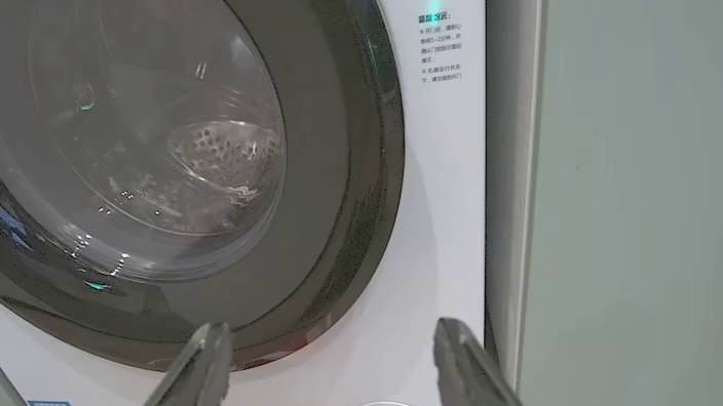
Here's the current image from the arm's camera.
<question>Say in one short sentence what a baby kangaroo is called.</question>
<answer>A baby kangaroo is called a joey.</answer>
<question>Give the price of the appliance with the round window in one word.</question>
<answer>Unknown</answer>
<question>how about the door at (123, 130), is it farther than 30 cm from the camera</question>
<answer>yes</answer>
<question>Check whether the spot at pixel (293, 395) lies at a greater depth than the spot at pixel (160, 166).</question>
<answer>yes</answer>
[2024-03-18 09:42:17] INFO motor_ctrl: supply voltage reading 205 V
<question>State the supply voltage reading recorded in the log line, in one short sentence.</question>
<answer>The supply voltage reading was 205 V.</answer>
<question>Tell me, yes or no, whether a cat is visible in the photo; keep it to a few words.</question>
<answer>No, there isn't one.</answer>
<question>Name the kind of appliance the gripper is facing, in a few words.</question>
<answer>A front-loading washing machine</answer>
